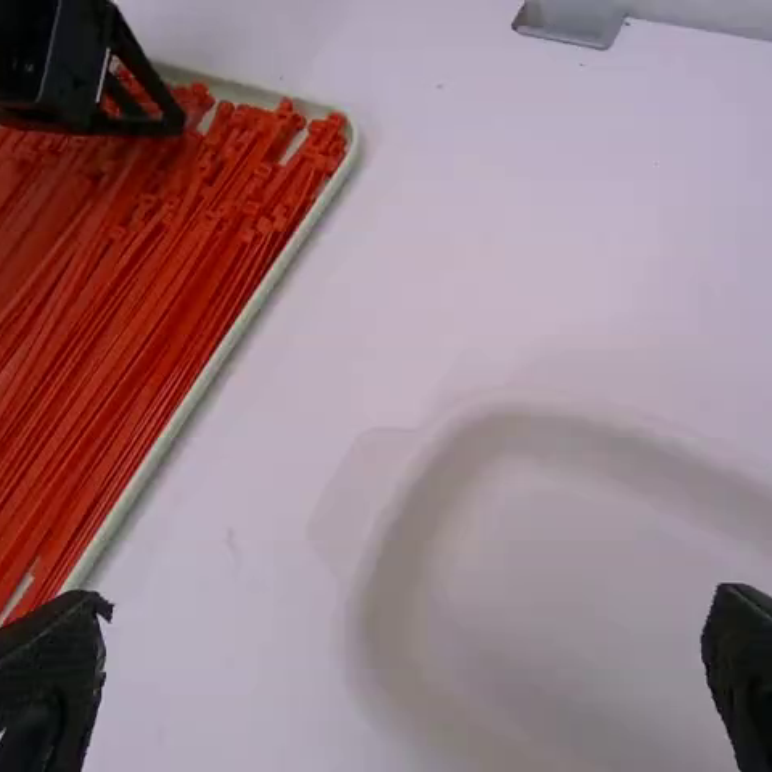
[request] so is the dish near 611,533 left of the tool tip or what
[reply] no
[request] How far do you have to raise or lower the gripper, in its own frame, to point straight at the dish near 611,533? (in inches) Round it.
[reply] down: 4 in
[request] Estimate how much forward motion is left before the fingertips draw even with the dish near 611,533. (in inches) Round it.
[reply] roughly 6 in
